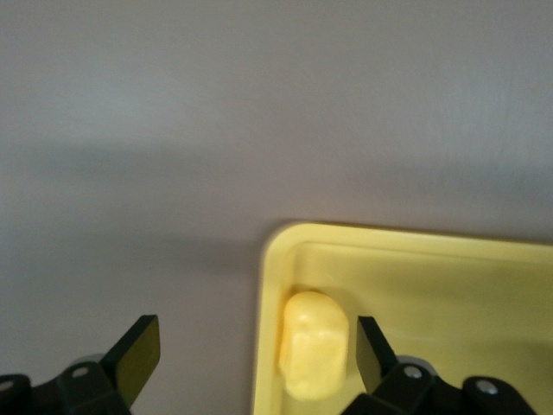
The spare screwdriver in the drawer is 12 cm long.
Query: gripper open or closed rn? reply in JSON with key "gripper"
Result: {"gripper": "open"}
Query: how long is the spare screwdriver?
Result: The spare screwdriver is 12 cm long.
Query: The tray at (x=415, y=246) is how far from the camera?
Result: 279mm
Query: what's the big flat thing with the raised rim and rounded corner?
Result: It looks like a shallow yellow tray.
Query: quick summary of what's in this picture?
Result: Two black gripper fingers hover over a smooth grey surface and a yellow tray that holds a lumpy, yellow-orange, potato-like object.
